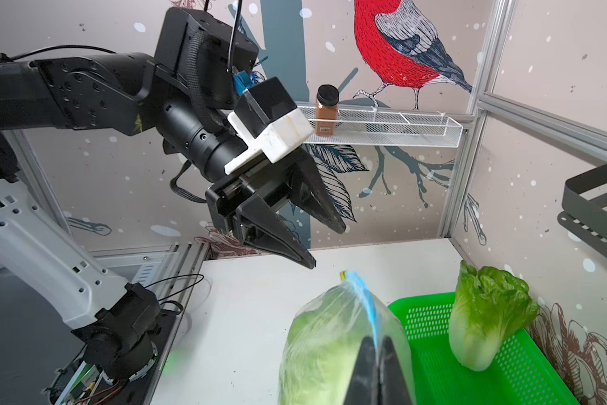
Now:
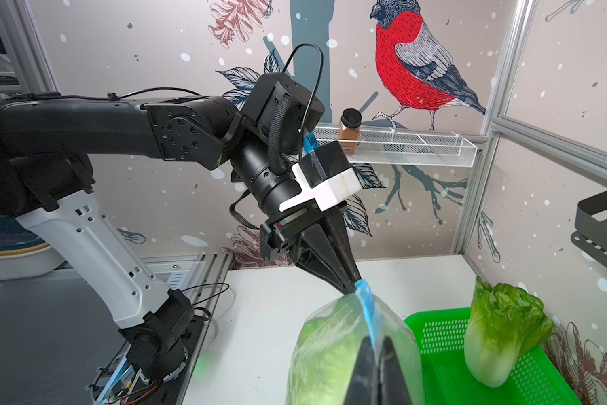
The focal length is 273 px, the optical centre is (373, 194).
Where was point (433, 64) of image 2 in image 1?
[416, 37]
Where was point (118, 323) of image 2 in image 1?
[68, 323]
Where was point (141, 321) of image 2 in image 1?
[93, 320]
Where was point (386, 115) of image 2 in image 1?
[367, 93]
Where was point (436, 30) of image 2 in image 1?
[419, 0]
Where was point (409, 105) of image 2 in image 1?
[391, 82]
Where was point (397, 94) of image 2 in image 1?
[378, 70]
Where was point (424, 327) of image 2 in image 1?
[408, 314]
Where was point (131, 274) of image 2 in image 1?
[76, 269]
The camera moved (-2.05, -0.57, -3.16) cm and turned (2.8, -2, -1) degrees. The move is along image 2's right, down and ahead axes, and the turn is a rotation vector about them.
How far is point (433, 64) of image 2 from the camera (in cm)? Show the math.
Same point in image 1: (416, 37)
Lens distortion: small, but non-square pixels can throw off triangulation
Depth ≈ 69.8 cm
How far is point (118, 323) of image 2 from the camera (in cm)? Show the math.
Same point in image 1: (68, 323)
Lens distortion: small, but non-square pixels can throw off triangulation
Depth ≈ 41.7 cm
